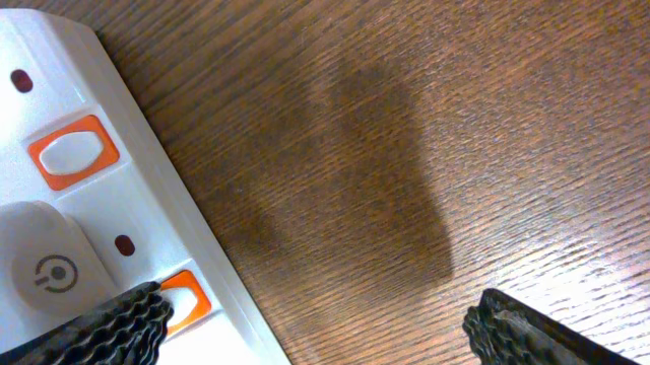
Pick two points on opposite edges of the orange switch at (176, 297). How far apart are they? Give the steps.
Real span: about 1.6 cm
Endpoints: (166, 279), (191, 323)
Apparent span = sqrt((191 - 166)^2 + (323 - 279)^2) = 51 px
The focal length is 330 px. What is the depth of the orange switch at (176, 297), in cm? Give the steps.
Depth = focal length * real span / apparent span = 330 * 1.6 / 51 = 10.4 cm
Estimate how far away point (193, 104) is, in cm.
11.3
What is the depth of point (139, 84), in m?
0.115
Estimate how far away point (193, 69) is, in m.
0.111
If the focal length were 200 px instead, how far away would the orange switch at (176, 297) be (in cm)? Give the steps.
Depth = focal length * real span / apparent span = 200 * 1.6 / 51 = 6.3 cm
